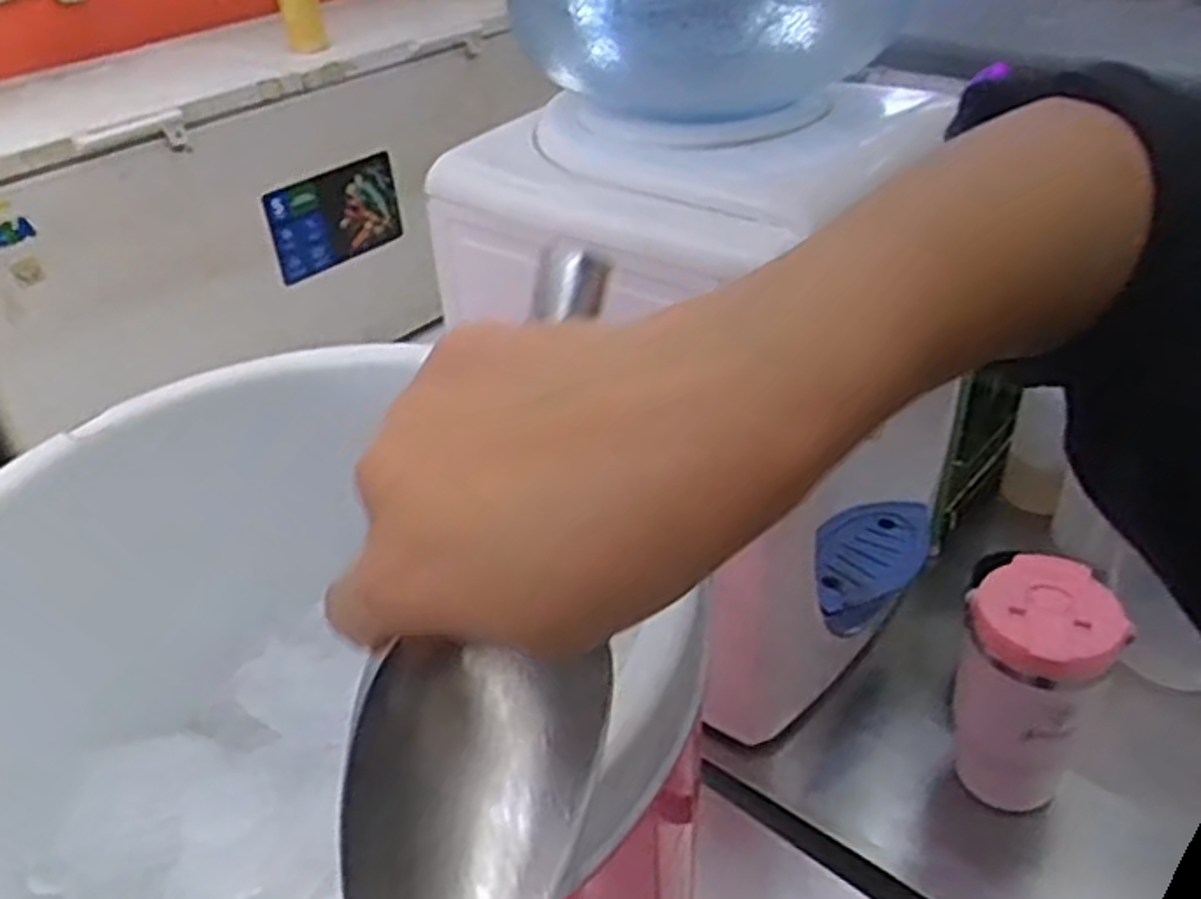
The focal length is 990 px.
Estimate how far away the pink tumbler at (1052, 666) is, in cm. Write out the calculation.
Opposite edges: (1079, 562), (967, 790)
Actual size: about 17.9 cm
Apparent size = sqrt((1079 - 967)^2 + (790 - 562)^2) = 254 px
Distance = focal length * actual size / apparent size = 990 * 17.9 / 254 = 69.8 cm
